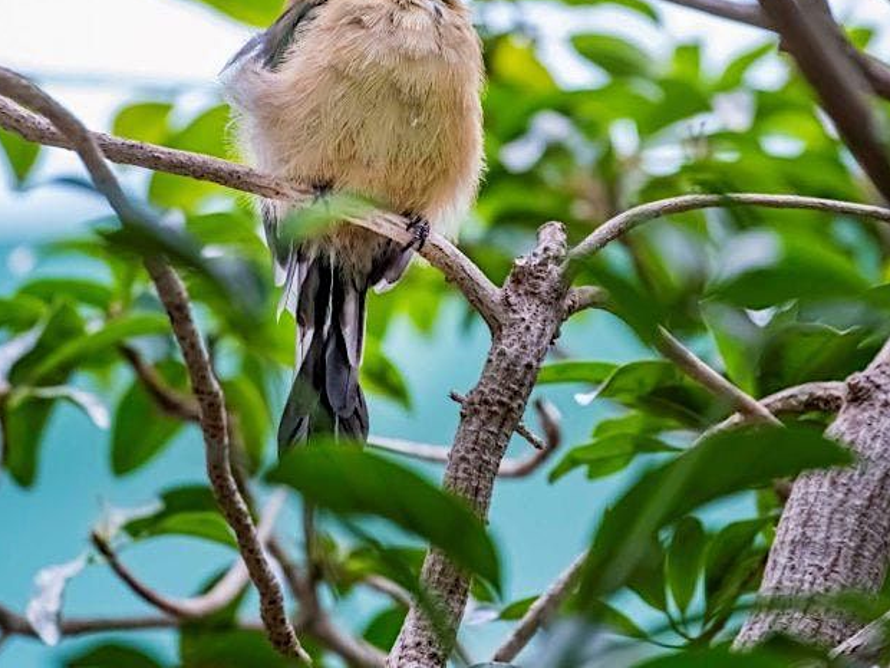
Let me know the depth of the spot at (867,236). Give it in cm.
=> 129.5 cm.
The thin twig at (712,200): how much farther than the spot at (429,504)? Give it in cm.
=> 14.8 cm.
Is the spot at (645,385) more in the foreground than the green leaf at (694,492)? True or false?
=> False.
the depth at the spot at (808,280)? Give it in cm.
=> 81.2 cm.
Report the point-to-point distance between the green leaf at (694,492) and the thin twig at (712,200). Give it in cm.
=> 16.5 cm.
